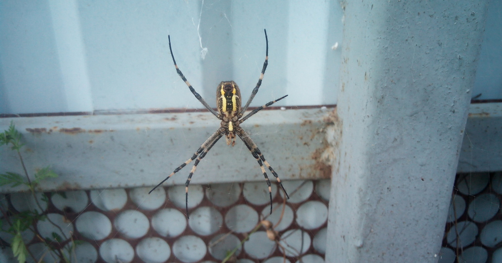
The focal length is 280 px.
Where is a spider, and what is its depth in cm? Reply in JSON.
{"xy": [228, 125], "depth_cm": 8.9}
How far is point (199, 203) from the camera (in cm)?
9.3
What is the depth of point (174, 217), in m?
0.094
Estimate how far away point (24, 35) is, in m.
0.078
